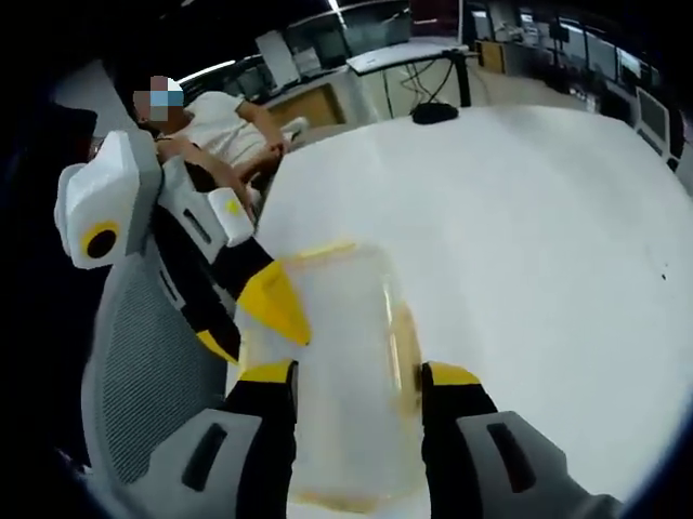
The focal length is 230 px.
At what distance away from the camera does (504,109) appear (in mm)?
355

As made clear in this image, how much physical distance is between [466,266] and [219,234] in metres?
0.200

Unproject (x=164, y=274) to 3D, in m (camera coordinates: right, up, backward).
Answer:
(-0.139, -0.008, -0.123)

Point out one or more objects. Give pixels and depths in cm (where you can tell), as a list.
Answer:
- white shirt (216,119): 62.7 cm
- chair (130,357)
- side latch (405,345): 18.0 cm
- container (347,357): 19.1 cm

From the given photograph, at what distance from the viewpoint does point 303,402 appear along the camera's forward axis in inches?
6.96

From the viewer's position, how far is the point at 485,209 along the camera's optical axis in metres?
0.228

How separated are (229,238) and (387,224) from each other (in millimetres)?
190

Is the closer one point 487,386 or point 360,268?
point 487,386

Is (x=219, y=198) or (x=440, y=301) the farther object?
(x=440, y=301)

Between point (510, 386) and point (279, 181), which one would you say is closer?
point (510, 386)

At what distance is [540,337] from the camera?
13.9 centimetres

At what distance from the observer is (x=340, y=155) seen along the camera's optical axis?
397 millimetres

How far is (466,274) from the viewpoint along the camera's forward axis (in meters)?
0.196

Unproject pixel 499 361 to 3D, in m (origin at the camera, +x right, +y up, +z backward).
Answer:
(0.115, -0.079, -0.144)

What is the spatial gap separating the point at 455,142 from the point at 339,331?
338 mm

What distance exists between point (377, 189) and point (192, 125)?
80.2 cm

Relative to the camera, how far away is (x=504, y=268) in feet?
0.606

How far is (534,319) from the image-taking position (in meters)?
0.149
